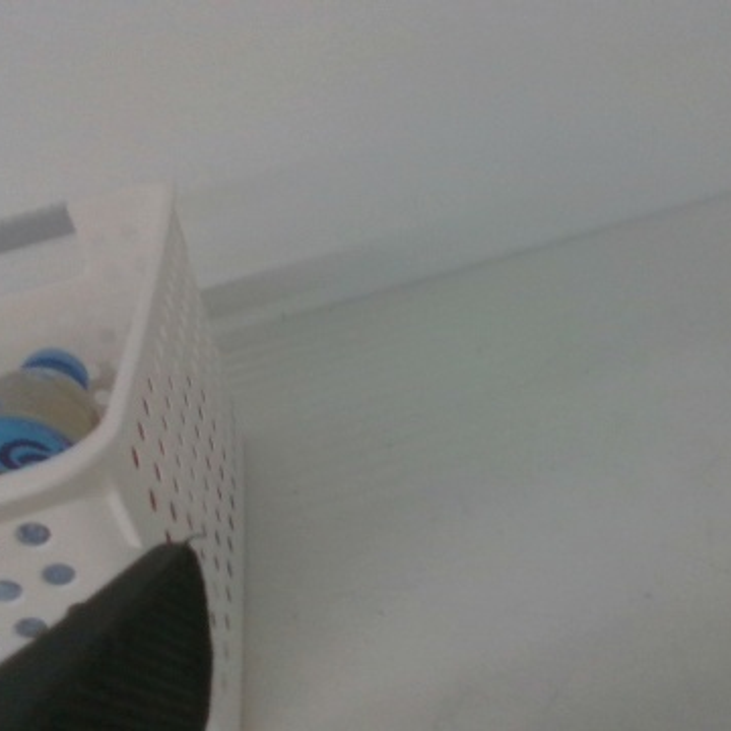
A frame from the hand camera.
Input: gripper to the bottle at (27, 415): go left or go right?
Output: Left, no doubt.
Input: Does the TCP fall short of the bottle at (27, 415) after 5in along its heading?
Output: Yep
